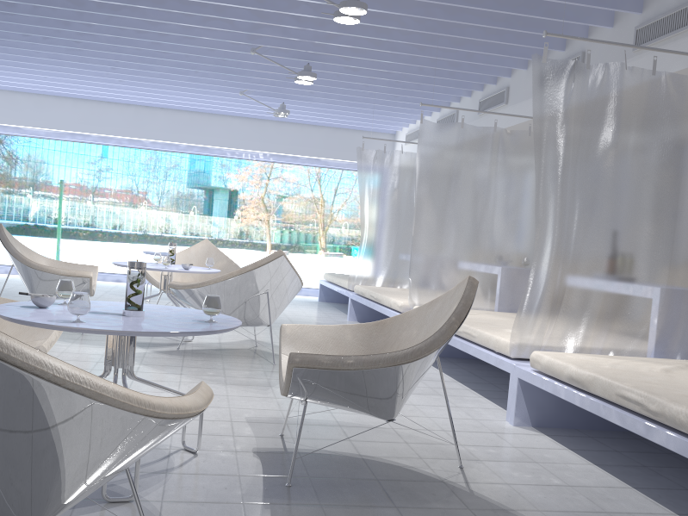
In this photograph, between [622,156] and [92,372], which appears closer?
[622,156]

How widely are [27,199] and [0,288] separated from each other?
3890 millimetres

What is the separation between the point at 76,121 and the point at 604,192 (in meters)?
8.22

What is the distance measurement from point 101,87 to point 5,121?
5.80ft

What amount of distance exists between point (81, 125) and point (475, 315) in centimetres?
698

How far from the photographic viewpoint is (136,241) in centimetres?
1223

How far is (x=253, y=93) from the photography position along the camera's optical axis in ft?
29.4

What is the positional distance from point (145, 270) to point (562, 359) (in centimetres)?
194

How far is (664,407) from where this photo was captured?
2.64 m

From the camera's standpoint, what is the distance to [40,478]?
1471 millimetres

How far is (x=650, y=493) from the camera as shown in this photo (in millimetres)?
2897

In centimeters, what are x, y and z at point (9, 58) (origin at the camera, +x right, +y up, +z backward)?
(-356, 213, -814)

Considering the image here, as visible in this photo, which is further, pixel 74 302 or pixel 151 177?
pixel 151 177

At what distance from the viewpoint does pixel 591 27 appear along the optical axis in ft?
18.2

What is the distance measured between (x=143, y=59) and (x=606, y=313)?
18.2 feet

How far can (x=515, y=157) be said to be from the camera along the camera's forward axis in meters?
6.15

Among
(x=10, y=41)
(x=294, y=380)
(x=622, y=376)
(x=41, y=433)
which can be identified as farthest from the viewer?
(x=10, y=41)

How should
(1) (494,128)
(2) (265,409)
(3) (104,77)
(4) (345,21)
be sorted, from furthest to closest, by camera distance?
(3) (104,77) → (1) (494,128) → (4) (345,21) → (2) (265,409)

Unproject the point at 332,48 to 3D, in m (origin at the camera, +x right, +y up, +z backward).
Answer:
(-0.10, 1.82, -6.65)

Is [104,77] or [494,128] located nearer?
[494,128]

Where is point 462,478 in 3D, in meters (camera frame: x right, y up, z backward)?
(0.45, -0.83, -2.87)

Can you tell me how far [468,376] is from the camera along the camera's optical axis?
5217 mm

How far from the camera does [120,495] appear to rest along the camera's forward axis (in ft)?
7.76
